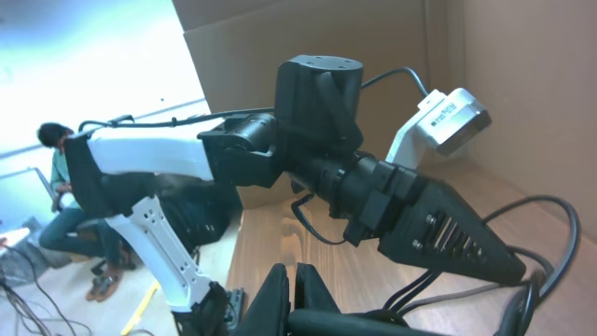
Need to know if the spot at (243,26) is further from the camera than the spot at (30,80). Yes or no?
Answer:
No.
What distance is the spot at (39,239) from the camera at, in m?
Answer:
2.04
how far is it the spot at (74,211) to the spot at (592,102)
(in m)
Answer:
2.66
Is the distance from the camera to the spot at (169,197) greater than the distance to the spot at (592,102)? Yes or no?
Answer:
Yes.
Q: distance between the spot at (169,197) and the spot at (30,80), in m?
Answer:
1.30
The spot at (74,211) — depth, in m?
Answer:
2.11
